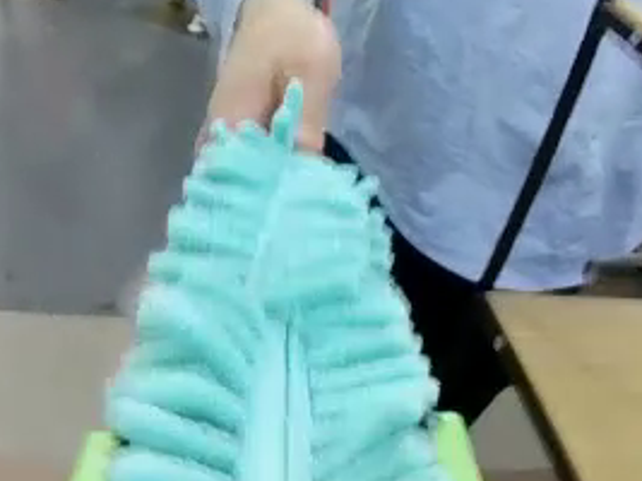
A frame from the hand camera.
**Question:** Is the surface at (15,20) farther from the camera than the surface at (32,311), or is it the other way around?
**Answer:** the surface at (15,20)

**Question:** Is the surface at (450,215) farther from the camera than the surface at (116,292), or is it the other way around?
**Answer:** the surface at (116,292)

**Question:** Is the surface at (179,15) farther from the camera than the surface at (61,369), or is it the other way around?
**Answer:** the surface at (179,15)

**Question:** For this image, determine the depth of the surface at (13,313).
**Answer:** 1.81 m

